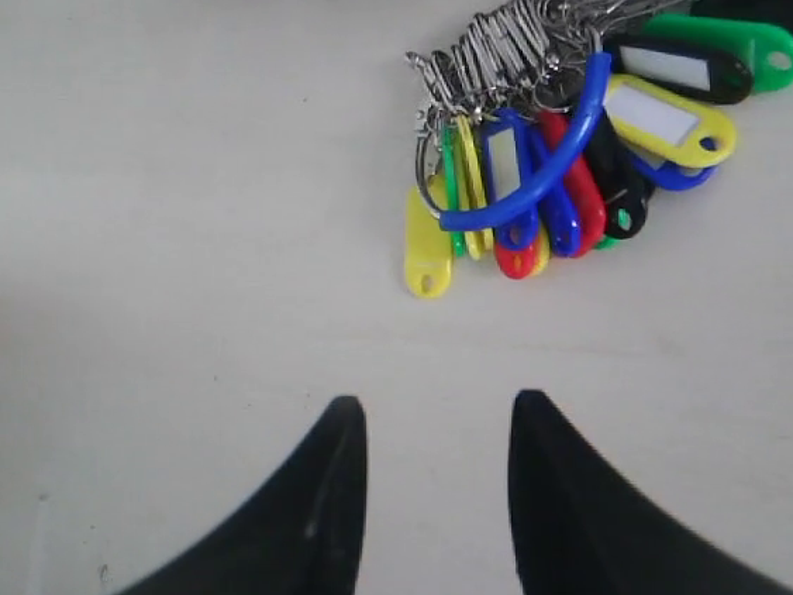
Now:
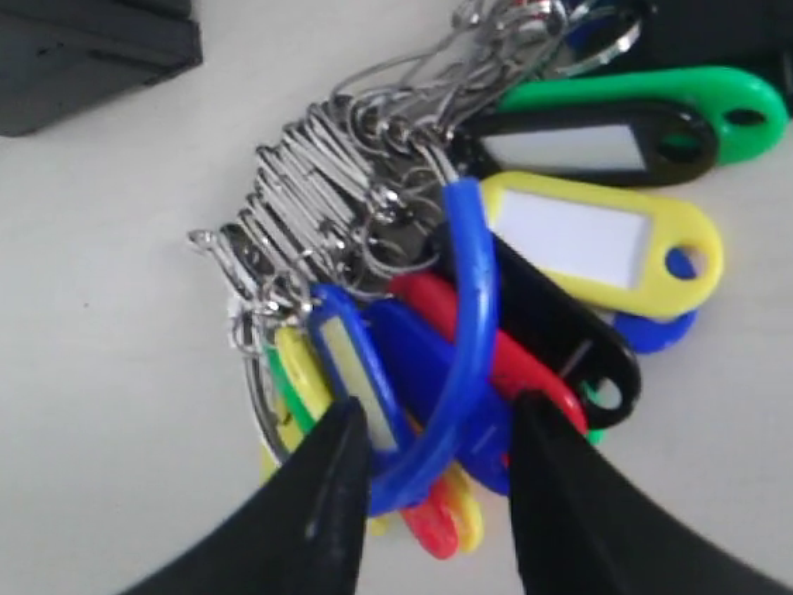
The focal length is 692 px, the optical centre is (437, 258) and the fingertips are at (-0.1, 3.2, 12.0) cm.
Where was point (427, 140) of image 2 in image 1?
[591, 24]
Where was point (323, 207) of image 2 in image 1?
[505, 59]
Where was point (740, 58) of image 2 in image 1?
out of view
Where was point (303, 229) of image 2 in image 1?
[487, 69]
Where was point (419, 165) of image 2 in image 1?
[577, 49]
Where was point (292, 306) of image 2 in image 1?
[468, 114]
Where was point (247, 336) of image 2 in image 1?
[428, 124]
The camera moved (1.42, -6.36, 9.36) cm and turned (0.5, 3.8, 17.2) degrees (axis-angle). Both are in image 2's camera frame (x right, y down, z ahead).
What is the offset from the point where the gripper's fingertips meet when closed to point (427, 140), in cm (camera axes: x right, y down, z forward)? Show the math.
Match in image 1: (591, 24)
Lens distortion: small
Without the rotation = (591, 24) rotated by (-0.5, -3.8, -17.2) degrees = (470, 5)
Disparity in y = 5 − 140 = -135 px
Pixels from centre = 5 − 258 = -253 px
Depth = (focal length × move down − pixels from centre × move ahead) / disparity = (692 × (-6.36) − (-253) × 9.36) / (-135) = (-4401.12 − (-2368.08)) / (-135) = -2033.04 / (-135) = 15.1 cm
Right of the camera = (x − centre x) × depth / focal length = (427 − 437) × 15.1 / 692 = -0.2 cm
Down from the camera = (y − centre y) × depth / focal length = (140 − 258) × 15.1 / 692 = -2.6 cm
Offset = (right, down, depth) − fingertips = (-0.2, -2.6, 15.1) − (-0.1, 3.2, 12.0) = (-0.1, -5.8, 3.1) cm
Would the fingertips close on that exact spot? no
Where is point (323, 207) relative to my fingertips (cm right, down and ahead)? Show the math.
Match in image 1: (505, 59)
Lens distortion: small
Without the rotation = (505, 59) rotated by (-0.5, -3.8, -17.2) degrees = (399, 61)
Disparity in y = 61 − 207 = -146 px
Pixels from centre = 61 − 258 = -197 px
Depth = (focal length × move down − pixels from centre × move ahead) / disparity = (692 × (-6.36) − (-197) × 9.36) / (-146) = (-4401.12 − (-1843.92)) / (-146) = -2557.2 / (-146) = 17.5 cm
Right of the camera = (x − centre x) × depth / focal length = (323 − 437) × 17.5 / 692 = -2.9 cm
Down from the camera = (y − centre y) × depth / focal length = (207 − 258) × 17.5 / 692 = -1.3 cm
Offset = (right, down, depth) − fingertips = (-2.9, -1.3, 17.5) − (-0.1, 3.2, 12.0) = (-2.8, -4.5, 5.5) cm
Would the fingertips close on that exact spot? no
